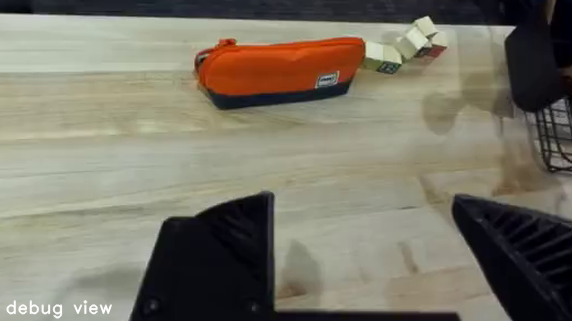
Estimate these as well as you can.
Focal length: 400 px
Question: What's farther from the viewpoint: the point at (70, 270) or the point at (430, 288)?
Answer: The point at (430, 288), I'd say.

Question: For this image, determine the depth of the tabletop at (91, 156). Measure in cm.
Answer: It's about 48.4 cm away.

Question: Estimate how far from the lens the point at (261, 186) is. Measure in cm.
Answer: Looks like 52.9 cm.

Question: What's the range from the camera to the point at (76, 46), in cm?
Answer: The depth is 52.9 cm.

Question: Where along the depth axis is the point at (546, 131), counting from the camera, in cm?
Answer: Approximately 70.0 cm.

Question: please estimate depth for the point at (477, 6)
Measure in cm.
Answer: Maybe 212.1 cm.

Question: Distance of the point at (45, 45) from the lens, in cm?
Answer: About 51.8 cm from the camera.

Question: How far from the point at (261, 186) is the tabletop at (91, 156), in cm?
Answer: Best guess: 21.3 cm.

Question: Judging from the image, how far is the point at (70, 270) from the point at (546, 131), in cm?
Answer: Just about 75.2 cm.

